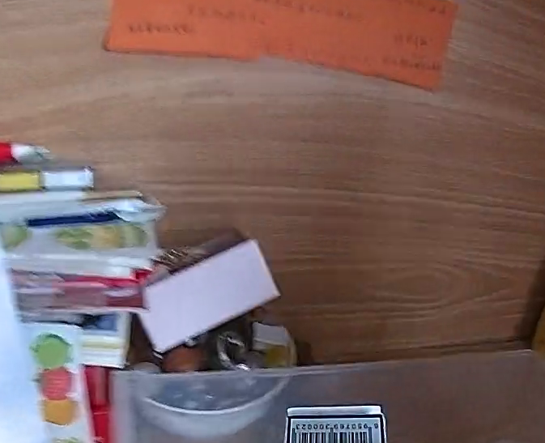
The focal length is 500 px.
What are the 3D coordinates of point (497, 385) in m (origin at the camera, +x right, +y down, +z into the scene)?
(0.143, 0.100, 0.281)

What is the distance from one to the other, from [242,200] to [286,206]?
0.097 feet

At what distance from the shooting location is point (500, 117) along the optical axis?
33.7 cm

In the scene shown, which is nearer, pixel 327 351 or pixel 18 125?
pixel 18 125

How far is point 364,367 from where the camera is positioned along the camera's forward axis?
249mm

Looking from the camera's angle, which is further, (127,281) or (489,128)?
(489,128)

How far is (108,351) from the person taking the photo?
0.701 ft

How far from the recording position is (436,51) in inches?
12.06

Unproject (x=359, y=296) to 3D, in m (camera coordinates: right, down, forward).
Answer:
(0.065, 0.055, 0.367)

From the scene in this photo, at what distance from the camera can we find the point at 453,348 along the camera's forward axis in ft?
1.339

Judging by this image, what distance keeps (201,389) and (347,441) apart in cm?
13.1

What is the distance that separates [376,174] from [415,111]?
2.02 inches

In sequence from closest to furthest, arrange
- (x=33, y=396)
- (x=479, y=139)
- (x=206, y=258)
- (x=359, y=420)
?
(x=359, y=420)
(x=33, y=396)
(x=206, y=258)
(x=479, y=139)

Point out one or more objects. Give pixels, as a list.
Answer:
- clear plastic bin [499, 387]

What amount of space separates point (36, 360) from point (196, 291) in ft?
0.291

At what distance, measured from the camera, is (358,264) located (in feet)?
1.172

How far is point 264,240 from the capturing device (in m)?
0.332

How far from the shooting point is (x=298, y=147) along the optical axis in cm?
31.4
